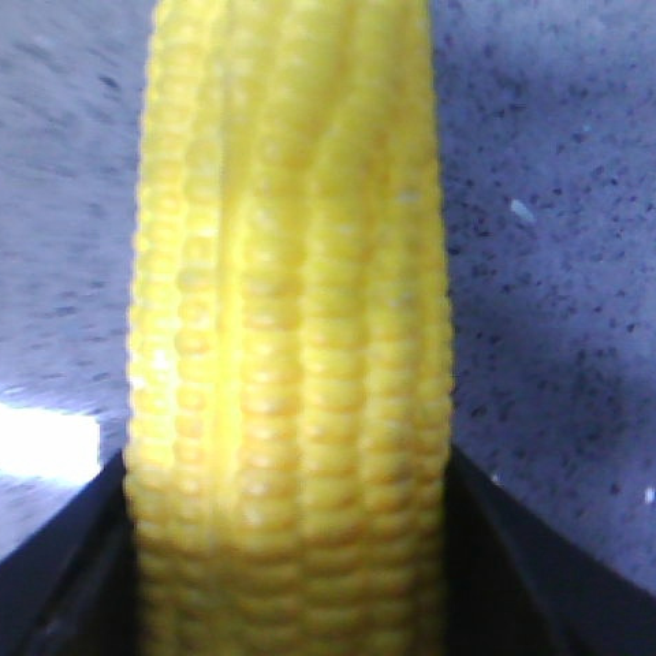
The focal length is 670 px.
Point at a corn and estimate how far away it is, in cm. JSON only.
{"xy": [291, 310], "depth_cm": 8.0}
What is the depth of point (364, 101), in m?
0.083
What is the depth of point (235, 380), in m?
0.081
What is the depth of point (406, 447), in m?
0.084
